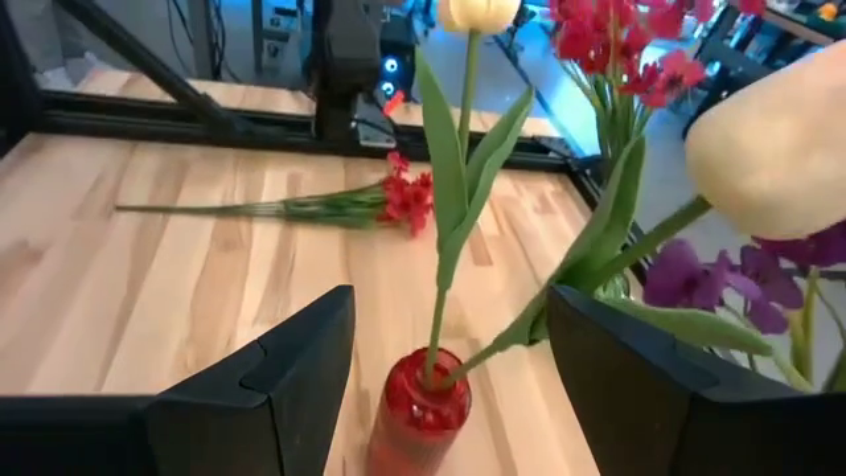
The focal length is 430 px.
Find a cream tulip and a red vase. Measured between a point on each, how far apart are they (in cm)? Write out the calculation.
Cream tulip: pixel (764, 146), depth ≈ 8.1 cm
Red vase: pixel (421, 415), depth ≈ 23.1 cm
Offset across the image ≈ 13.2 cm
Depth offset = 23.1 − 8.1 = 15.0 cm
Total distance = √(offset across the image² + depth offset²) = √(13.2² + 15.0²) = 20.0 cm
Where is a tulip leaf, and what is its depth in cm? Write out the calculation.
Position in the image: (439, 124)
Edges: (428, 149), (459, 145)
Span in pixels = √((459 − 428)² + (149 − 145)²) = 31 px
Real span ≈ 1.3 cm
Distance from the camera = focal length × real span / span in pixels = 430 × 1.3 / 31 = 18.0 cm
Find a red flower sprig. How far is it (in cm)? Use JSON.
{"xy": [410, 196], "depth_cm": 49.8}
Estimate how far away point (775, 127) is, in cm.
8.0
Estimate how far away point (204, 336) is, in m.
0.360
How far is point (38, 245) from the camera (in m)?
0.394
